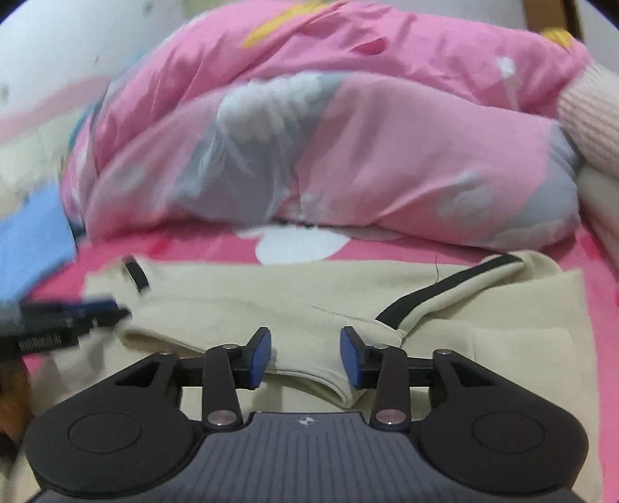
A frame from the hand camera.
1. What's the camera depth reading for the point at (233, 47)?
~28.8 centimetres
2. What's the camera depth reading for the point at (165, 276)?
~25.7 centimetres
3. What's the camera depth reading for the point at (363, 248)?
~27.1 centimetres
